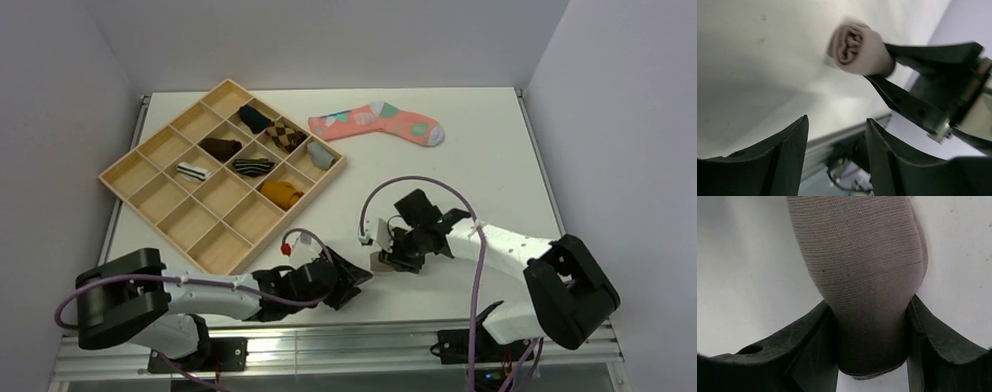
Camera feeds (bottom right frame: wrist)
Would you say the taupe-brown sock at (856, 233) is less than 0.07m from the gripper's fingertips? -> yes
